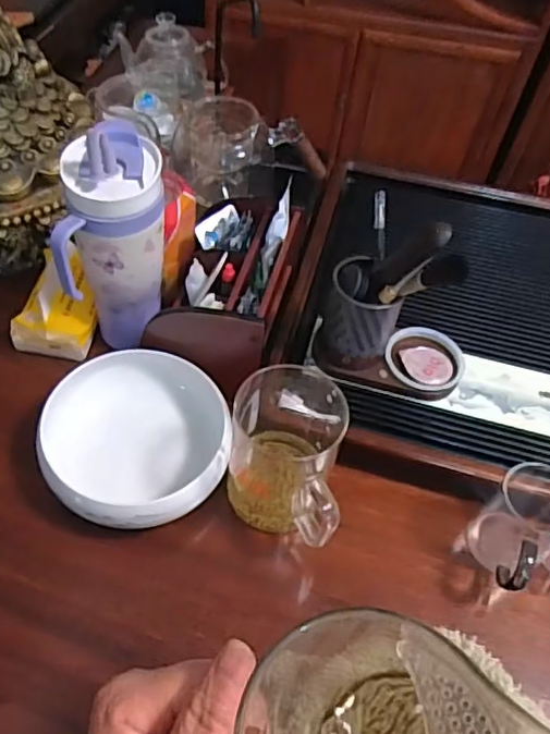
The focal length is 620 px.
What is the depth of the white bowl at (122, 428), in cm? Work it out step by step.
Endpoints: (35, 438), (231, 438)
Real size: about 19.8 cm
Apparent size = 231 - 35 = 196 px
Depth = focal length * real size / apparent size = 620 * 19.8 / 196 = 62.6 cm
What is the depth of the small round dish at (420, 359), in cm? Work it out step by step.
Endpoints: (385, 363), (465, 363)
Real size: about 8.7 cm
Apparent size = 465 - 385 = 80 px
Depth = focal length * real size / apparent size = 620 * 8.7 / 80 = 67.4 cm
